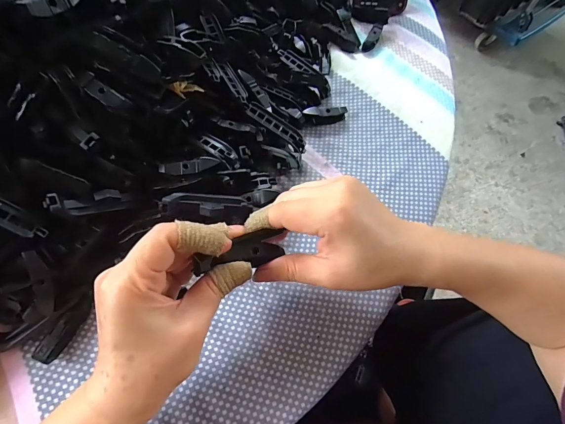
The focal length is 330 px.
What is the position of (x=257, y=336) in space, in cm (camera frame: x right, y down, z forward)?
(-2.0, 10.2, 26.9)

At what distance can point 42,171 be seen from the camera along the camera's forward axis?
0.25 meters

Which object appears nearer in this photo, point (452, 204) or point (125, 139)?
point (125, 139)

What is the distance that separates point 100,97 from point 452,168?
138.6cm

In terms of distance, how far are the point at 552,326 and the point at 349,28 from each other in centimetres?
38.9

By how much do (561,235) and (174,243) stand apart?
1548mm

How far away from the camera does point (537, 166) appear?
4.523 ft

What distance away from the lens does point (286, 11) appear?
0.42 meters

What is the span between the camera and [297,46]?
40.6 cm

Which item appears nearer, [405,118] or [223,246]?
[223,246]

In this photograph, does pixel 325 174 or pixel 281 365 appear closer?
pixel 281 365

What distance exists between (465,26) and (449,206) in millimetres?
1066

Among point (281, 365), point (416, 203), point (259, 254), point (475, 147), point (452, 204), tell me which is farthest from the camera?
point (475, 147)

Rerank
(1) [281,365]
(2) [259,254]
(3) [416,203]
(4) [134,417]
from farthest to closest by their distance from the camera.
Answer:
(3) [416,203], (1) [281,365], (2) [259,254], (4) [134,417]

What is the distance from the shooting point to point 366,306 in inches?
11.27

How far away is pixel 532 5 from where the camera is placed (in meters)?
1.54

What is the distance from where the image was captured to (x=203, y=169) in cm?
27.9

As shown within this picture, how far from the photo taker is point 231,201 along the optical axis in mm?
285

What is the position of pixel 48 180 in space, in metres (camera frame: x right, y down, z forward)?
(-0.177, -0.024, 0.249)

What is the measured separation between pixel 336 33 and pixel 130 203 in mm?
327

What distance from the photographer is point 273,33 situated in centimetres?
39.6

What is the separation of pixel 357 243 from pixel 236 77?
0.710 feet

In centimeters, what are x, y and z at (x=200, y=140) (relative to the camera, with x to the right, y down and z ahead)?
(-7.8, -6.8, 31.1)
